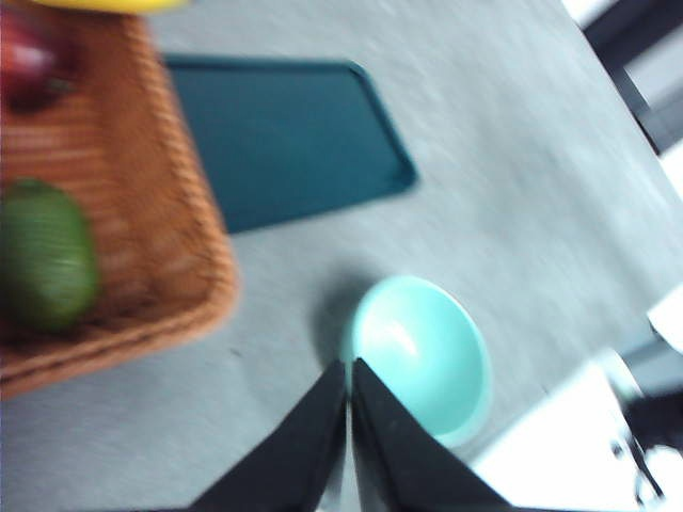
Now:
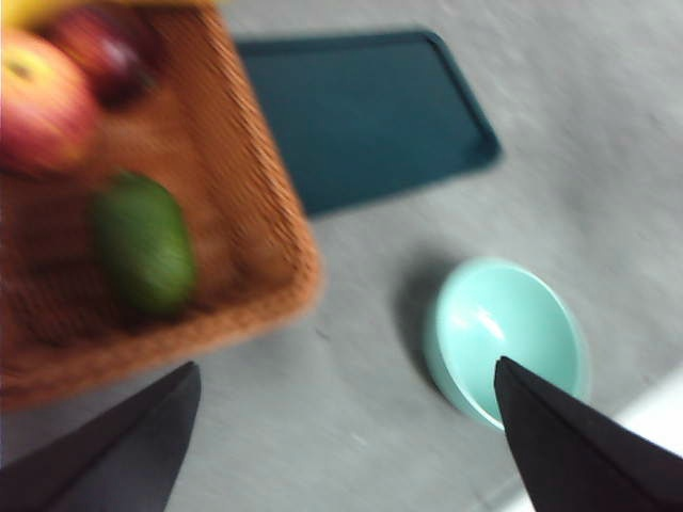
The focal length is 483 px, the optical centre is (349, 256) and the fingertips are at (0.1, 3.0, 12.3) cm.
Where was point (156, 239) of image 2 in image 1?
[54, 250]
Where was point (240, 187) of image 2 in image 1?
[153, 197]
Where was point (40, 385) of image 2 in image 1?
out of view
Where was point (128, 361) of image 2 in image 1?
[13, 383]
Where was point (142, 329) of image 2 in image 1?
[32, 347]
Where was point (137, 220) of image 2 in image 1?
[33, 228]
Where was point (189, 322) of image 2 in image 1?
[86, 340]
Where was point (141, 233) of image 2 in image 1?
[37, 242]
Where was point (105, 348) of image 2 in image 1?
out of view
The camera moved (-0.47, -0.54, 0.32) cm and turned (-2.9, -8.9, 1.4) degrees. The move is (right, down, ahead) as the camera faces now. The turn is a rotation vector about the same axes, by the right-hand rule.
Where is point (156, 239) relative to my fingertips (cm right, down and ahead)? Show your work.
In image 1: (54, 250)
Lens distortion: small
With the camera's turn undone = (54, 250) rotated by (2.9, 8.9, -1.4) degrees = (148, 233)
Disparity in x = 148 − 156 = -8 px, too small to triangulate
Depth ≈ 26.7 cm
Right of the camera = (x − centre x) × depth ÷ focal length = (156 − 349) × 26.7 ÷ 483 = -10.7 cm
Down from the camera = (y − centre y) × depth ÷ focal length = (239 − 256) × 26.7 ÷ 483 = -0.9 cm
From the fingertips = (right, down, depth) − fingertips = (-10.7, -0.9, 26.7) − (0.1, 3.0, 12.3) = (-10.8, -3.9, 14.4) cm
If I closed now, would that point be between the fingertips? no
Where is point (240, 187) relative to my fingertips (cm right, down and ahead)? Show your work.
In image 1: (153, 197)
Lens distortion: small
With the camera's turn undone = (153, 197) rotated by (2.9, 8.9, -1.4) degrees = (233, 179)
Disparity in y = 179 − 187 = -8 px, too small to triangulate
Depth ≈ 33.1 cm
Right of the camera = (x − centre x) × depth ÷ focal length = (240 − 349) × 33.1 ÷ 483 = -7.5 cm
Down from the camera = (y − centre y) × depth ÷ focal length = (187 − 256) × 33.1 ÷ 483 = -4.7 cm
From the fingertips = (right, down, depth) − fingertips = (-7.5, -4.7, 33.1) − (0.1, 3.0, 12.3) = (-7.6, -7.7, 20.8) cm
If I closed now, would that point be between the fingertips? no
